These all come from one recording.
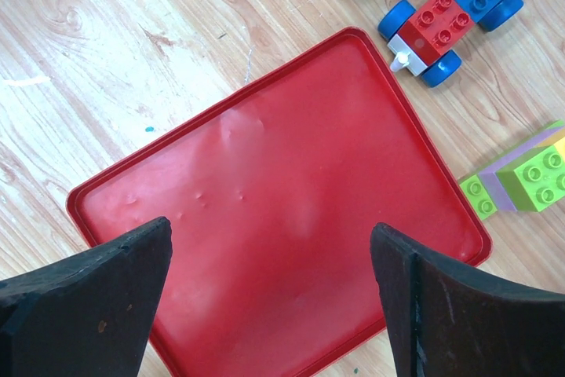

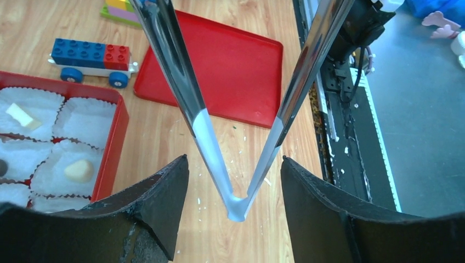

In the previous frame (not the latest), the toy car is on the right.
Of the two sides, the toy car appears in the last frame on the left.
